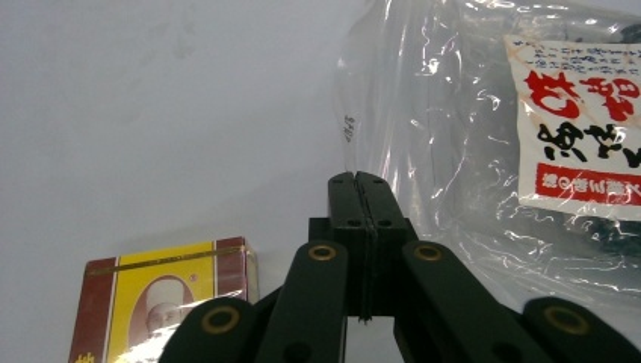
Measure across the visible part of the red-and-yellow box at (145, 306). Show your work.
True size ≈ 5.8 cm
Endpoints: (78, 318), (255, 288)
Size in pixels = √((255 − 78)² + (318 − 288)²) = 180 px
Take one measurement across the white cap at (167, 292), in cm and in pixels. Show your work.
True size ≈ 1.2 cm
Endpoints: (147, 297), (184, 289)
Size in pixels = √((184 − 147)² + (297 − 289)²) = 38 px
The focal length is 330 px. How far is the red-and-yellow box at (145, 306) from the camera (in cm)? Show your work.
Distance = focal length × true size / size in pixels = 330 × 5.8 / 180 = 10.6 cm
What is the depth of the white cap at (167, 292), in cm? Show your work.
Distance = focal length × true size / size in pixels = 330 × 1.2 / 38 = 10.4 cm
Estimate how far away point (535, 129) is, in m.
0.14
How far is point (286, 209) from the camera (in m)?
0.15
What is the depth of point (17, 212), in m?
0.15
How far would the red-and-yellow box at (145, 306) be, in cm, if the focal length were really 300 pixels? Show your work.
Distance = focal length × true size / size in pixels = 300 × 5.8 / 180 = 9.7 cm
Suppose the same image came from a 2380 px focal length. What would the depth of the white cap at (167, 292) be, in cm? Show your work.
Distance = focal length × true size / size in pixels = 2380 × 1.2 / 38 = 75.2 cm
